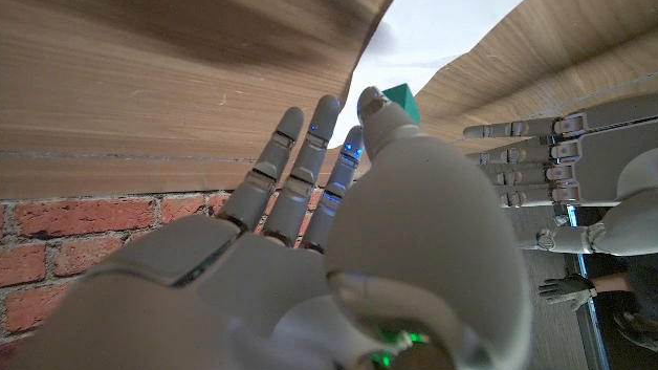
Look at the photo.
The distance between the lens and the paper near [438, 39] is 163 millimeters.
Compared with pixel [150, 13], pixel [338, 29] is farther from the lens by 28 millimeters.
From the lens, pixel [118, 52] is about 135 millimeters away.
